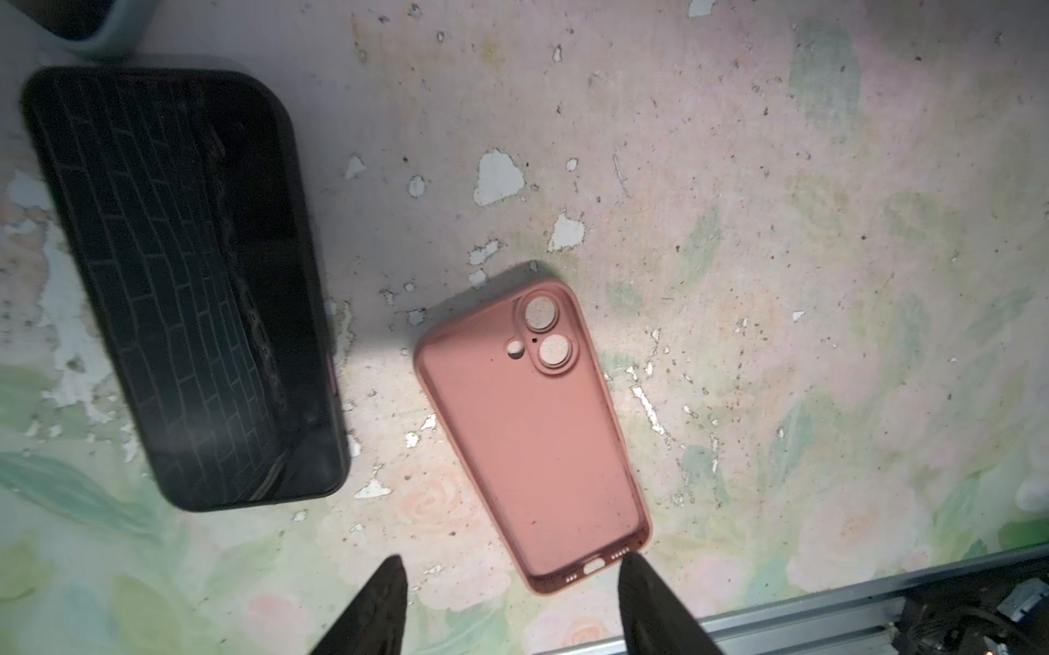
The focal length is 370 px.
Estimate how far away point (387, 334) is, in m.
0.157
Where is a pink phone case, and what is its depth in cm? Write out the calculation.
Position in the image: (533, 432)
Opposite edges: (463, 466), (608, 392)
Apparent size = √((608 - 463)² + (466 - 392)²) = 163 px
Actual size ≈ 7.8 cm
Depth = focal length · actual size / apparent size = 370 · 7.8 / 163 = 17.7 cm
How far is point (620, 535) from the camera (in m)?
0.206
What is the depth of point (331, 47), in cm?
12.8
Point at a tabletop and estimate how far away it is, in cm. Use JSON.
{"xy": [795, 227], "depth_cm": 17.3}
